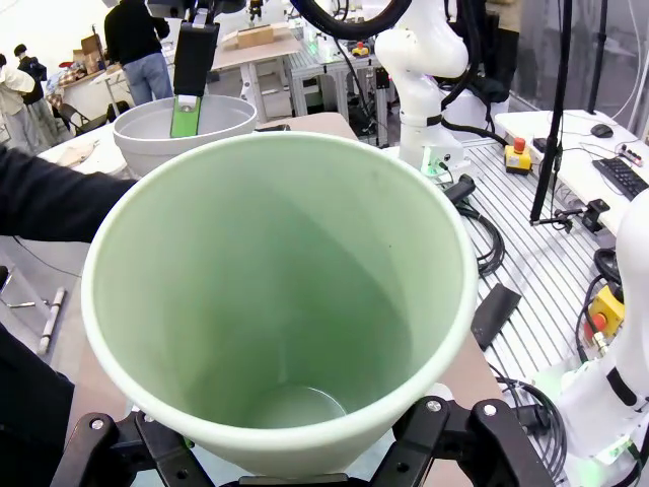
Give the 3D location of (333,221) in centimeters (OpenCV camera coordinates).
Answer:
(0.5, -1.0, 12.2)

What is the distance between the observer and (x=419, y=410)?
3.72 inches

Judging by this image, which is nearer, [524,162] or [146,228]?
[146,228]

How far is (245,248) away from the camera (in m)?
0.130

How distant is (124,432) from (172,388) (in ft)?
0.072

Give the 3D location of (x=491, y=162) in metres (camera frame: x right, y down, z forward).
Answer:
(0.538, -0.274, 1.027)

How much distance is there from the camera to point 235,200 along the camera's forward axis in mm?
119

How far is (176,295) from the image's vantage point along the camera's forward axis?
0.114 metres

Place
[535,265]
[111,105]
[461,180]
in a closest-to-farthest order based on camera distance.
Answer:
[535,265] → [461,180] → [111,105]

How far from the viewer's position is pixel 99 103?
3576 mm

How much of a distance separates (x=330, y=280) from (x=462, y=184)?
0.847 meters

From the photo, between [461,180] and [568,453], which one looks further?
[461,180]

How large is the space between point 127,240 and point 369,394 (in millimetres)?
115

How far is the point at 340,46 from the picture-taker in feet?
7.357

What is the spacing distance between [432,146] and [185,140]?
791 mm

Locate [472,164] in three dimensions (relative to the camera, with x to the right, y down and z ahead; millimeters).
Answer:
(470, -263, 1027)

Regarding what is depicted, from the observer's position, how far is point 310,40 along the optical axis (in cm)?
274.8

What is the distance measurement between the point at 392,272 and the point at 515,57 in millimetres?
3137

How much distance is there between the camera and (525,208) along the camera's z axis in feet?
2.814

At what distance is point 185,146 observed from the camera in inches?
11.83

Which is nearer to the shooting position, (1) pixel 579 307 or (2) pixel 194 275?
(2) pixel 194 275

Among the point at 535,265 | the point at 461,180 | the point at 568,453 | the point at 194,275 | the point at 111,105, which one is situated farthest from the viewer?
the point at 111,105

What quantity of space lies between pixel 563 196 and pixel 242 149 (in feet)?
3.334
